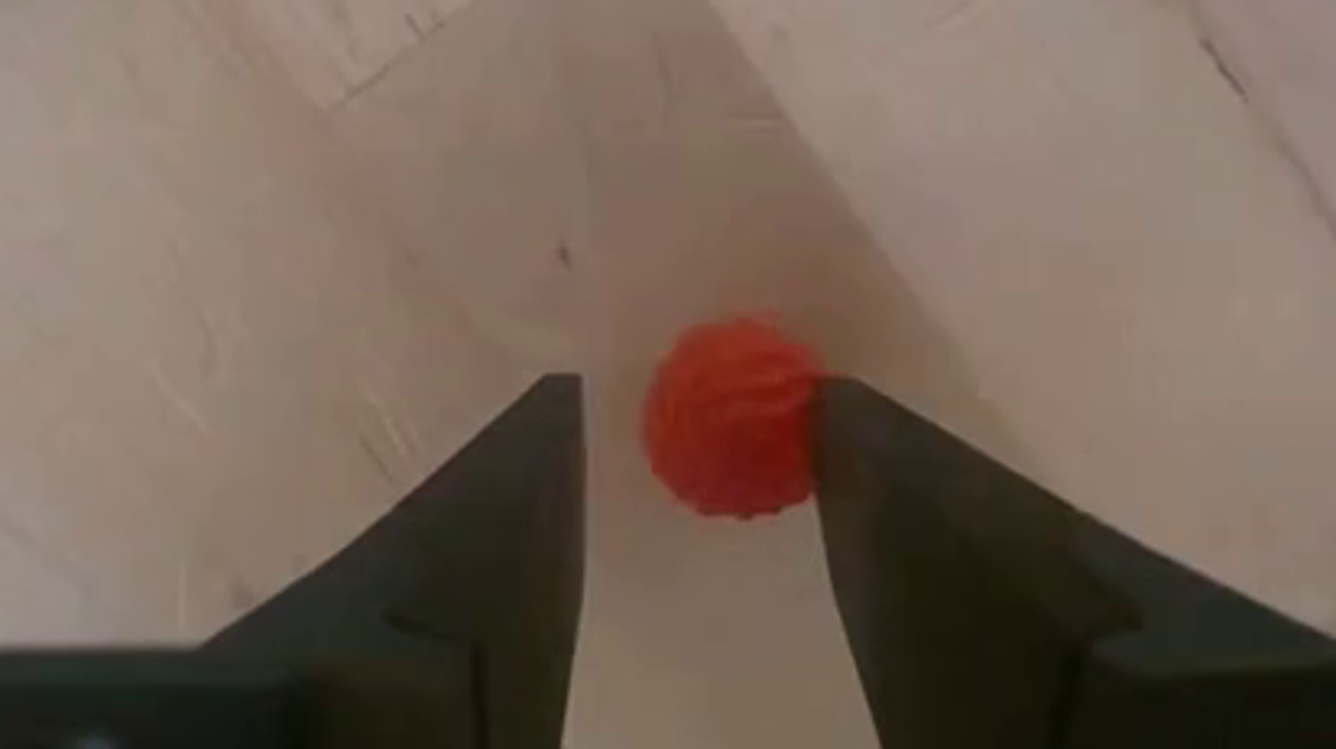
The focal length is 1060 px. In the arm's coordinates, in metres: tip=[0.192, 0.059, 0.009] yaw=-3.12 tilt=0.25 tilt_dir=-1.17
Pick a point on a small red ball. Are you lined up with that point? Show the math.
Small red ball: at (731, 416)
Spot straight below the gripper: (724, 415)
Offset right in the image: about 0.001 m
Offset up in the image: about 0.000 m
Image right, in the arm's axes = (cos(yaw), sin(yaw)) = (cos(-3.12), sin(-3.12)) = (-1.000, -0.022)
Image up, in the arm's axes = (-sin(yaw), cos(yaw)) = (0.022, -1.000)
Move = offset right * image right + offset up * image up = 0.001 * (-1.000, -0.022) + 0.000 * (0.022, -1.000) = (-0.001, 0.000) m
Target = tip + move = (0.192, 0.059) + (-0.001, 0.000) = (0.191, 0.059) m
Distance to move = sqrt((-0.001)^2 + 0.000^2) = 0.001 m
Lined up (within 0.02 m)? 0.001 < 0.02, so yes
